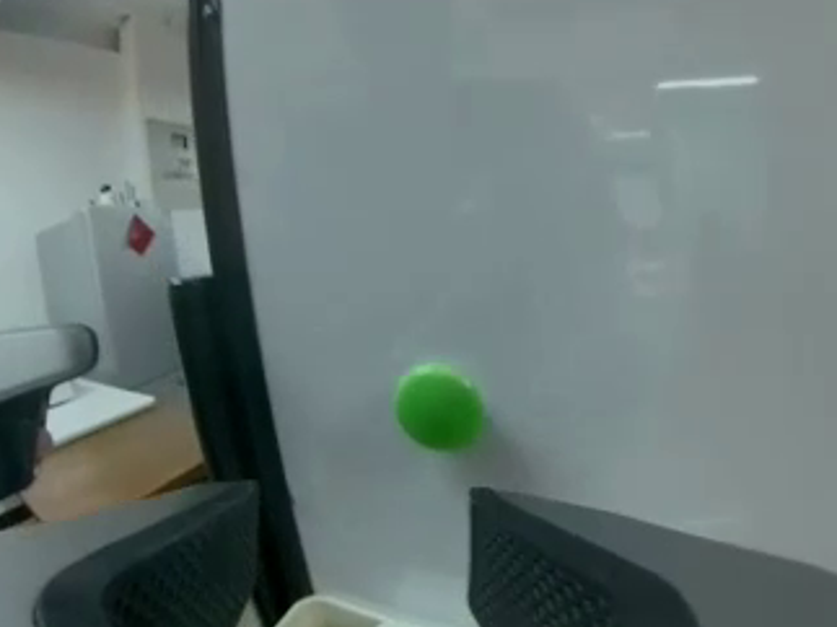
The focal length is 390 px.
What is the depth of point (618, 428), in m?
0.12
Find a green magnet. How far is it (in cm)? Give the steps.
Position in the image: (439, 410)
Opposite edges: (395, 408), (485, 408)
Size in pixels = 485 − 395 = 90 px
Physical size ≈ 3.5 cm
Depth = focal length × physical size ÷ size in pixels = 390 × 3.5 ÷ 90 = 15.2 cm
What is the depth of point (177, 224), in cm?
275.0
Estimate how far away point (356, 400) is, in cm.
16.4
